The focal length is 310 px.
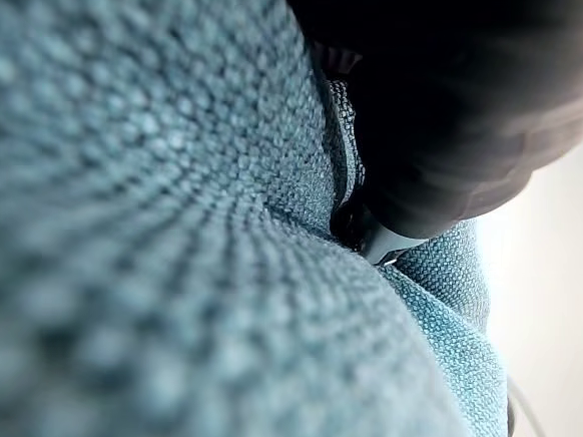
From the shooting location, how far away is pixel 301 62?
0.07m

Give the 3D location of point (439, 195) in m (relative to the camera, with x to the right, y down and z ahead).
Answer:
(0.032, -0.005, 0.067)

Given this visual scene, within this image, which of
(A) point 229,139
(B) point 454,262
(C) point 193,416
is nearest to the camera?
(C) point 193,416

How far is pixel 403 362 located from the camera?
0.07 m

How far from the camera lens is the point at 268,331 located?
5.0cm

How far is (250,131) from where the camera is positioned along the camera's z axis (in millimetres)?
66

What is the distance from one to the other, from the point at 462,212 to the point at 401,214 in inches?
0.53

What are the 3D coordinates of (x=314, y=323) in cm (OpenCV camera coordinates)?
(0.4, 1.9, 5.5)

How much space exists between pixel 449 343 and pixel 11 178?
0.370 feet

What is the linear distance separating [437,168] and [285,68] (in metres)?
0.04

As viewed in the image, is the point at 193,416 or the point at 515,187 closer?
the point at 193,416

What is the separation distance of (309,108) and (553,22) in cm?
4.5

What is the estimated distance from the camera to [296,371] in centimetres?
5.0

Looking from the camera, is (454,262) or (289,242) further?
(454,262)

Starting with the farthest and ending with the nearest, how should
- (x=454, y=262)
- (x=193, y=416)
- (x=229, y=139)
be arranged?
1. (x=454, y=262)
2. (x=229, y=139)
3. (x=193, y=416)

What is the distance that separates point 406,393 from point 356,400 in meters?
0.01

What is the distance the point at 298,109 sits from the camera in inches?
2.84

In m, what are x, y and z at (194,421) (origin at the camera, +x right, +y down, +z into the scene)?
(-0.013, 0.028, 0.042)

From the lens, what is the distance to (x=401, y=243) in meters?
0.09

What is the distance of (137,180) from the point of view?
0.06 meters

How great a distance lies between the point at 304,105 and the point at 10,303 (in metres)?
0.06

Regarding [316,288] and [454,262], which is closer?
[316,288]

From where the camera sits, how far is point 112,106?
0.05 meters
